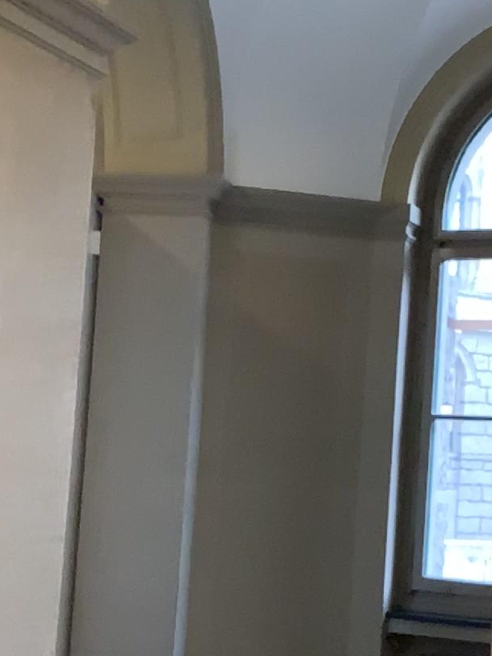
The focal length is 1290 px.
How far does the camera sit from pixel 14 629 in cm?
409

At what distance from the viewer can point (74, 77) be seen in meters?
4.37

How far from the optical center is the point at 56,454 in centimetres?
422

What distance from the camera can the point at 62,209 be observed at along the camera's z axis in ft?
14.1
